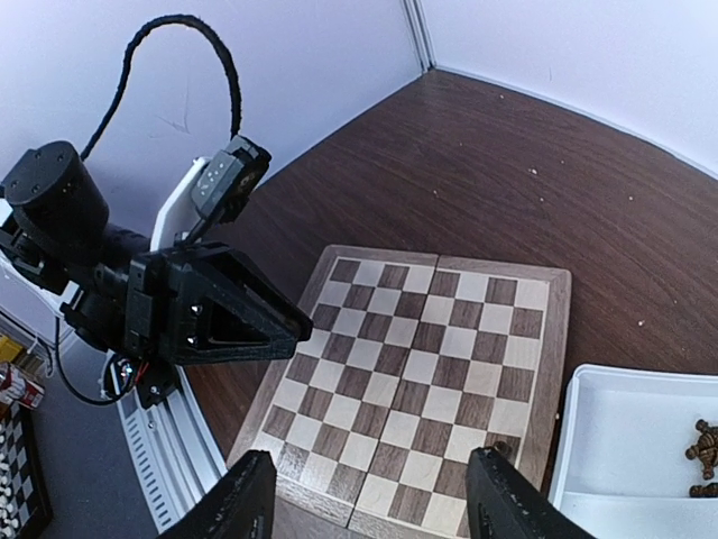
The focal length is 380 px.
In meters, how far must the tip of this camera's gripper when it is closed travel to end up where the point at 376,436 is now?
0.240

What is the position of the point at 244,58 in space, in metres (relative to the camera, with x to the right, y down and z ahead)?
(-0.205, -0.352, 0.560)

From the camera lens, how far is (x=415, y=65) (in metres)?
0.778

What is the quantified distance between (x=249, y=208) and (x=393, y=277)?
0.322 m

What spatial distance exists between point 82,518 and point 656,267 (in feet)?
2.594

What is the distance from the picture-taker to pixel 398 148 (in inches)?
23.11

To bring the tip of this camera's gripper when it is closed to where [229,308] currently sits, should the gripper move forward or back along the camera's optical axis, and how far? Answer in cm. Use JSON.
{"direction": "forward", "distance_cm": 11.8}

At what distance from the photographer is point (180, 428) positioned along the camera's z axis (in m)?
0.397

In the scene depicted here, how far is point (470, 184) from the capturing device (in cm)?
49.5

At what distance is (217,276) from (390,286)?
0.222 meters

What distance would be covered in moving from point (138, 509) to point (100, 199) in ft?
1.221

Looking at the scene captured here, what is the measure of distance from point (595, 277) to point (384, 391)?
25.2 cm

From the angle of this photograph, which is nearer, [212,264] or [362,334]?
[212,264]

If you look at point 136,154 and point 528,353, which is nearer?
point 528,353

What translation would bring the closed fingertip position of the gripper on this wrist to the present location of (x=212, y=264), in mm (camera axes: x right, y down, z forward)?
(-102, -56, 146)

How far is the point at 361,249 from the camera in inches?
17.62

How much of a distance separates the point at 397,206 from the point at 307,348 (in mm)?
231

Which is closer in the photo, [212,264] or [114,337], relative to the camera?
[212,264]

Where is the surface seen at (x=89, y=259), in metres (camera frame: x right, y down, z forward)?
(-0.195, -0.005, 0.221)

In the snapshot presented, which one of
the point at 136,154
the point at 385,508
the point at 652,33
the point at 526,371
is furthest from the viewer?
the point at 136,154

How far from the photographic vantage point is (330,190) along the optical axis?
0.574 meters

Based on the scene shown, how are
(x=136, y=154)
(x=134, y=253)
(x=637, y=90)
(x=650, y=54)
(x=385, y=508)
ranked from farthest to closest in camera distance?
(x=136, y=154), (x=637, y=90), (x=650, y=54), (x=385, y=508), (x=134, y=253)

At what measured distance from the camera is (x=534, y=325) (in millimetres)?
329

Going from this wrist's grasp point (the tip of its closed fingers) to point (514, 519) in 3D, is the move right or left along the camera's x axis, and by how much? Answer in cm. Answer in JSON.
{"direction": "right", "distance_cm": 2.9}

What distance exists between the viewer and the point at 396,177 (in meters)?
0.546

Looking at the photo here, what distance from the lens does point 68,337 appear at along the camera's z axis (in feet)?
1.811

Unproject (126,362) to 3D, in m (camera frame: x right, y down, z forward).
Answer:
(-0.361, 0.144, 0.487)
